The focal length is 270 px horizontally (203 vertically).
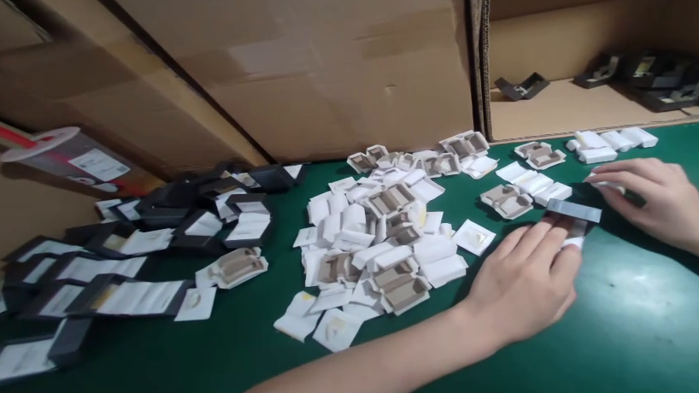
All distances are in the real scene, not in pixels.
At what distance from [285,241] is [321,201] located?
8.2cm

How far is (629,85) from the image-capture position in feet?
1.100

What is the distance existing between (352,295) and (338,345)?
2.10 inches

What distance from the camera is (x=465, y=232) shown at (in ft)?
1.007

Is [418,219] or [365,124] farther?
[365,124]

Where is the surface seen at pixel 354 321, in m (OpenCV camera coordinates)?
(0.011, 0.158, 0.298)

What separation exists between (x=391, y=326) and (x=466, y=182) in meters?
0.236

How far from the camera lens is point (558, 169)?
311mm

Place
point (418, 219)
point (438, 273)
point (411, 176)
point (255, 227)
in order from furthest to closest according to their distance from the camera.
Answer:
point (255, 227) → point (411, 176) → point (418, 219) → point (438, 273)

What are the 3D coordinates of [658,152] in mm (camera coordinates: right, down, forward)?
(435, -75, 280)

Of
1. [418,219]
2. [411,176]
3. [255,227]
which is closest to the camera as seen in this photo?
[418,219]

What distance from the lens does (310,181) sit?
1.573 ft

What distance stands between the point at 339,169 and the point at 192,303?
0.925 feet

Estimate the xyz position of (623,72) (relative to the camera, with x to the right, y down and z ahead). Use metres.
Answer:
(0.476, -0.285, 0.333)

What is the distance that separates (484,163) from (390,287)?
25.1cm

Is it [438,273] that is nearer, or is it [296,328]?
[438,273]

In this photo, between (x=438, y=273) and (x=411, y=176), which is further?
(x=411, y=176)

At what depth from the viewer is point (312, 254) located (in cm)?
37.3

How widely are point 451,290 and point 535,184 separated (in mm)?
197

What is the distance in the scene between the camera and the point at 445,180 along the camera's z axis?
1.228ft

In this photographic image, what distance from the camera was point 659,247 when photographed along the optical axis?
0.217 m

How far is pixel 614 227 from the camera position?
9.63 inches

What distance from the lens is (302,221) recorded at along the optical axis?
0.431m
